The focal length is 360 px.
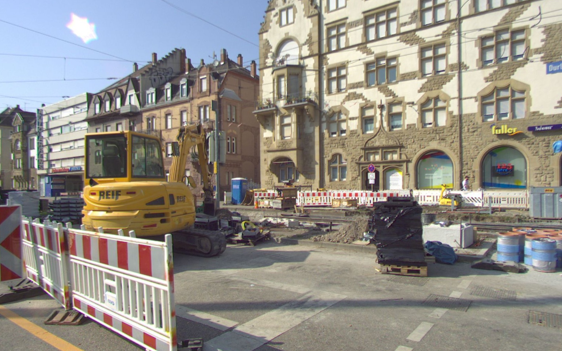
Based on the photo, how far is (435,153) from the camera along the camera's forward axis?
1069 inches

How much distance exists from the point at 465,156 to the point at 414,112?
4744 millimetres

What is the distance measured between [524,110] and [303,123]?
53.2 feet

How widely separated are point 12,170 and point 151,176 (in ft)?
290

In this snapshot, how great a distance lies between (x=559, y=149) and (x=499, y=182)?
197 inches

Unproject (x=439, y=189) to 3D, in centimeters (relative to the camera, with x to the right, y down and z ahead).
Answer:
(1151, 98, 2691)

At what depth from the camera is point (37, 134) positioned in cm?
6472

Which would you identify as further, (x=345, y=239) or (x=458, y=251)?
(x=345, y=239)

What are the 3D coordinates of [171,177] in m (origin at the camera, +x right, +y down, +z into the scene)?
(-2.60, 0.05, 8.58)

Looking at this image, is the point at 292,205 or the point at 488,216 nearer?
the point at 488,216

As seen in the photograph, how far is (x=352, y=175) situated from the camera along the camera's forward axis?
30160 millimetres

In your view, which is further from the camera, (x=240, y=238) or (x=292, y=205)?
(x=292, y=205)

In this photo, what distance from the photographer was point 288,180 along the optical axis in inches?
1344

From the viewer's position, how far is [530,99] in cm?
2329

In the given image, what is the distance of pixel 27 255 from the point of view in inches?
332

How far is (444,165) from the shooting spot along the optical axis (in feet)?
87.8

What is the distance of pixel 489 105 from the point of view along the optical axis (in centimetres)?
2479

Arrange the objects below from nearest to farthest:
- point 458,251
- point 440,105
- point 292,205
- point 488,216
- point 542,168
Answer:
1. point 458,251
2. point 488,216
3. point 292,205
4. point 542,168
5. point 440,105

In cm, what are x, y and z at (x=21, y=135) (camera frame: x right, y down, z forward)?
(-5071, -760, 6996)

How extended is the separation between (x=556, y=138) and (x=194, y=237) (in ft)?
78.3

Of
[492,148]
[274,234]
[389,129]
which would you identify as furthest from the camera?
[389,129]

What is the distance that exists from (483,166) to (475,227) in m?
19.5

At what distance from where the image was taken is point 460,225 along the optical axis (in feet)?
24.8
